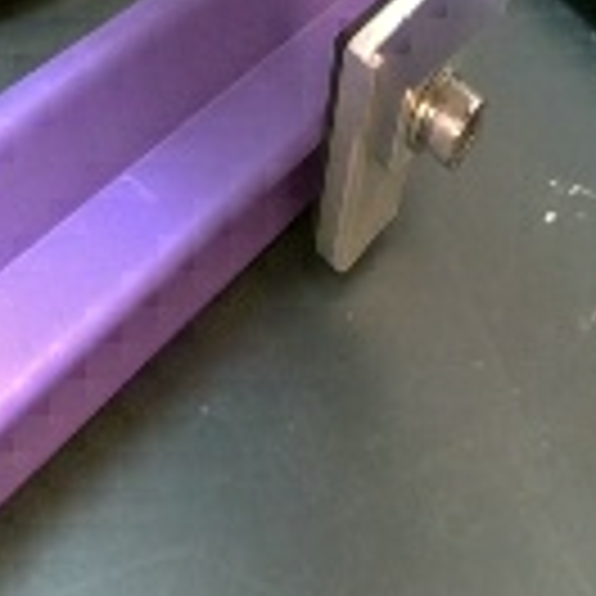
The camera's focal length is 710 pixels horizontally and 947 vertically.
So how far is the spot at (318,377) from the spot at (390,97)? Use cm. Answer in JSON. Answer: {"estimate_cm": 4.0}
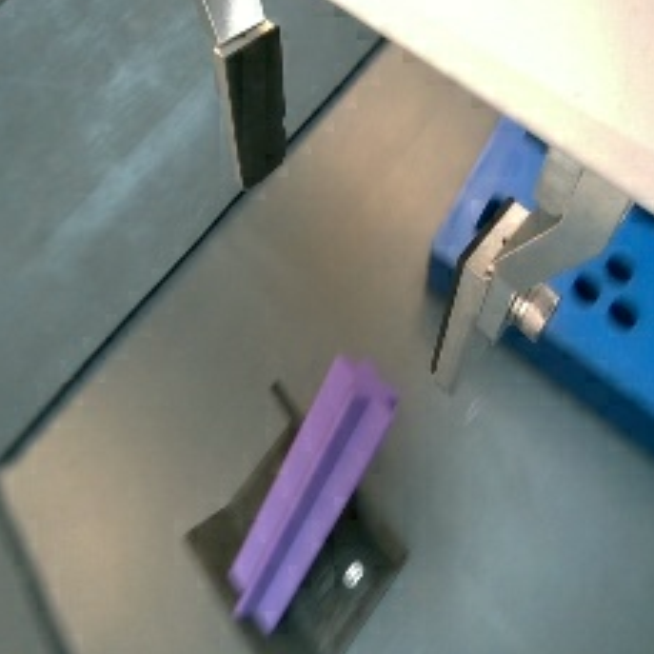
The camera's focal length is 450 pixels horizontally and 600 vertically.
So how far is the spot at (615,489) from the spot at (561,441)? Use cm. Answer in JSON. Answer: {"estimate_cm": 4.3}
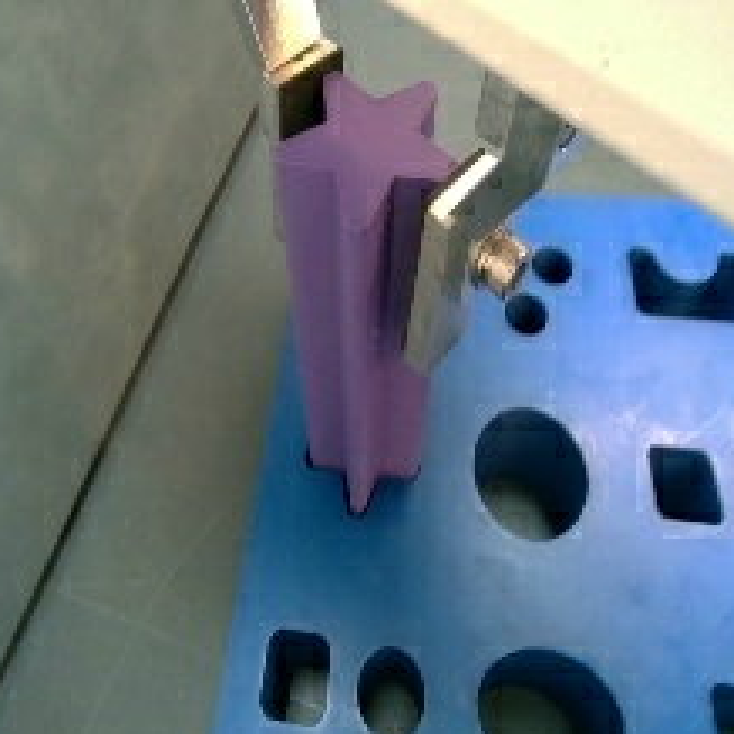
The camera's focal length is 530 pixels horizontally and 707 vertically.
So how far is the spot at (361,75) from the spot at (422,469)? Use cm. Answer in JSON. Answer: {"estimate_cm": 28.4}
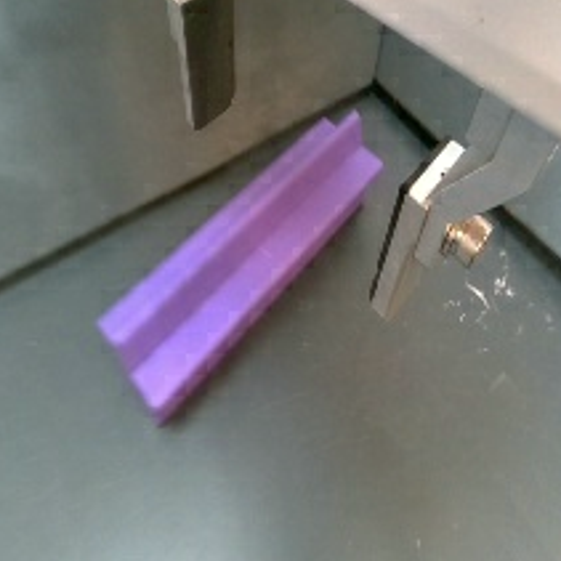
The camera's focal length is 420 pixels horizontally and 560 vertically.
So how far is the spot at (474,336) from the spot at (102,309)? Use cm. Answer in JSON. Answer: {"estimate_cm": 18.8}
